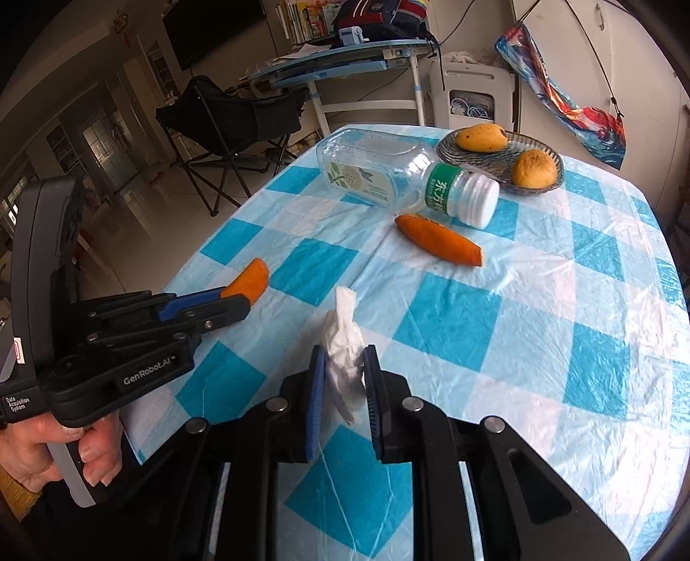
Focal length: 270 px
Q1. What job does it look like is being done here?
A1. Items are being picked up off a table with hand-held grippers, possibly to clear it.

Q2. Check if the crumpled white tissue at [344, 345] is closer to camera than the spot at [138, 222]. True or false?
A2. True

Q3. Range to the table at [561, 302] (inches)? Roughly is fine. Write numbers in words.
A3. Five inches

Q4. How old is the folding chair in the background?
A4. The photo doesn't show the chair's age, so I can't tell.

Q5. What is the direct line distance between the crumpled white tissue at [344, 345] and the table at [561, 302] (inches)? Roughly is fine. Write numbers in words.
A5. Six inches

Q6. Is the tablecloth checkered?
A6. Yes, it is.

